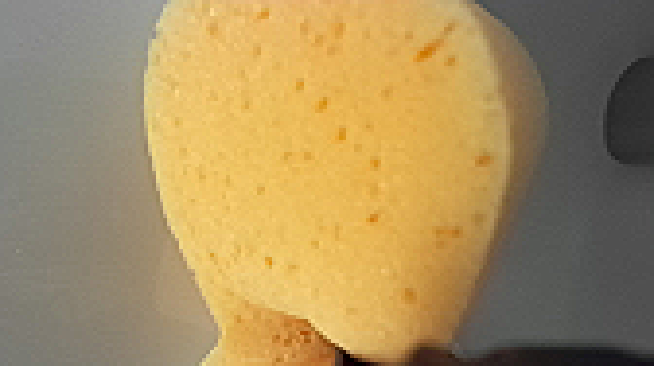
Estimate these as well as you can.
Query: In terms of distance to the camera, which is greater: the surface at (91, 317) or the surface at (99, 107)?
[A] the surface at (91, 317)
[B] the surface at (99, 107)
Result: A
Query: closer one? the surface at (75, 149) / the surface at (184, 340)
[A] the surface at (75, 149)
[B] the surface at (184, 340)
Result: A
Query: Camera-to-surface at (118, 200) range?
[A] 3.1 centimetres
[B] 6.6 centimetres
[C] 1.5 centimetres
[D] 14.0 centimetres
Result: D
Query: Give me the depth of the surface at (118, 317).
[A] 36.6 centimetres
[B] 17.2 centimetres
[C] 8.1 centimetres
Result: B
